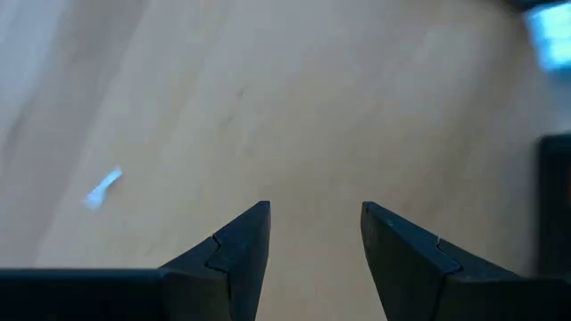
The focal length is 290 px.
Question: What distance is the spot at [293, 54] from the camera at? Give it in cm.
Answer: Approximately 14.7 centimetres

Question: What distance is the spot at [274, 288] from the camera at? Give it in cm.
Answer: Approximately 15.7 centimetres

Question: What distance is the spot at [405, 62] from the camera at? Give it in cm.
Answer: Approximately 13.7 centimetres

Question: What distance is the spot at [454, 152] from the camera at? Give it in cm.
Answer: Approximately 13.5 centimetres

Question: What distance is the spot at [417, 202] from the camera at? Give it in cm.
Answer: Approximately 14.0 centimetres

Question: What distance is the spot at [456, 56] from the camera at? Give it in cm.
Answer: Approximately 13.2 centimetres

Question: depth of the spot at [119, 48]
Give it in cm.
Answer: Approximately 16.7 centimetres

